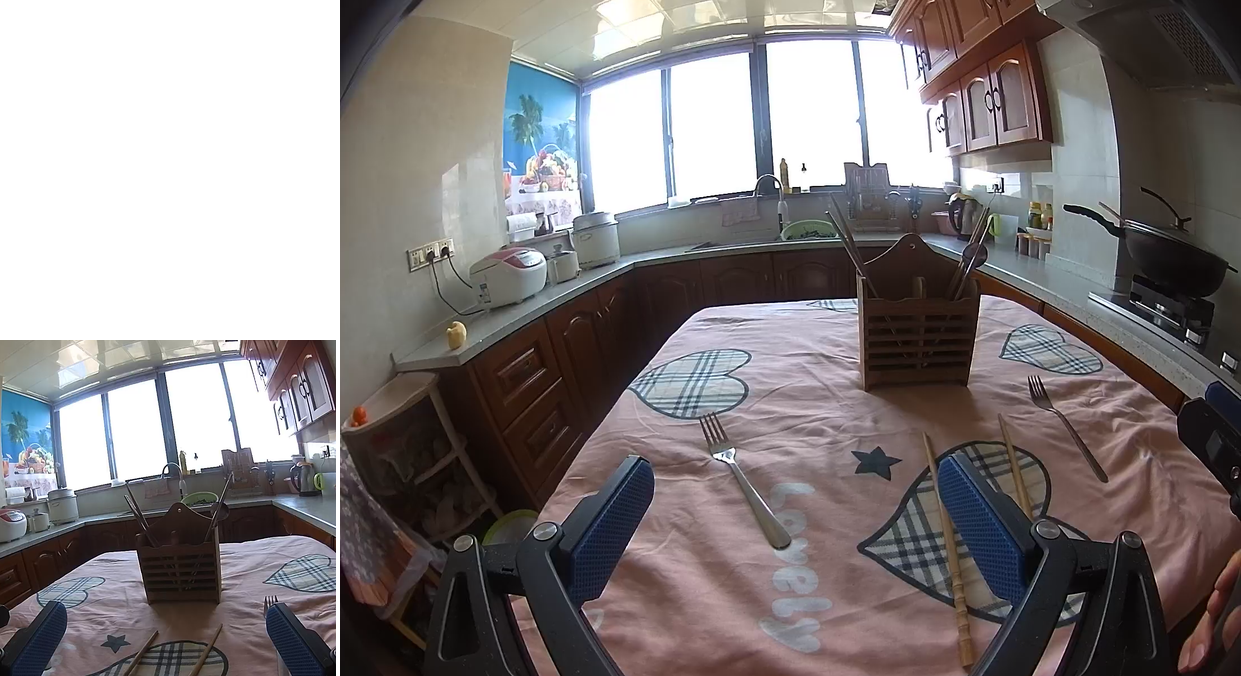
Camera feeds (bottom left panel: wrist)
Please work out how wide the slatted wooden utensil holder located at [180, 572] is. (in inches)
Best guess: 5.9 inches.
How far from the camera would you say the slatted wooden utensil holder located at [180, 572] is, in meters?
Roughly 0.429 meters.
